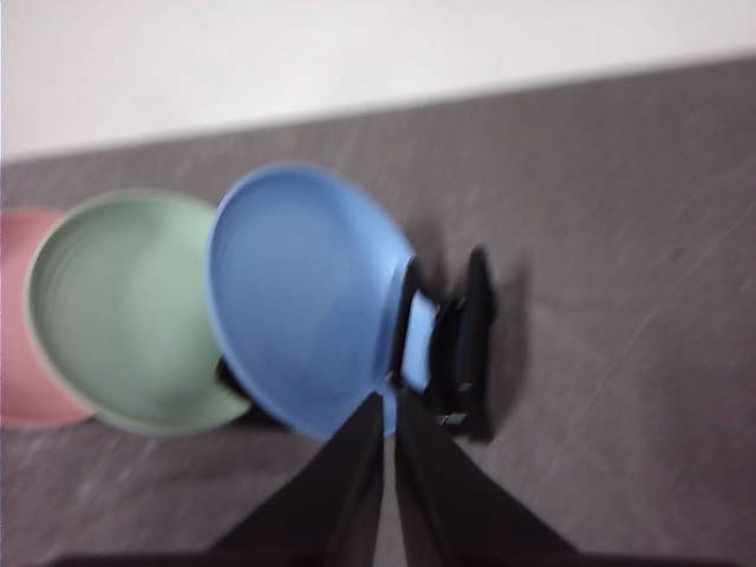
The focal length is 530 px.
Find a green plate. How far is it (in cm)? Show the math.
Location: (116, 315)
Opposite edges: (108, 195), (150, 432)
Size in pixels = √((150 − 108)² + (432 − 195)²) = 241 px
Physical size ≈ 18.3 cm
Distance from the camera = focal length × physical size ÷ size in pixels = 530 × 18.3 ÷ 241 = 40.2 cm
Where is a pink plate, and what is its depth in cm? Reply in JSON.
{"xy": [36, 402], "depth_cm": 44.3}
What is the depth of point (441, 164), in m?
0.584
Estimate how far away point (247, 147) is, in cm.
71.5
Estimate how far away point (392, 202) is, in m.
0.564
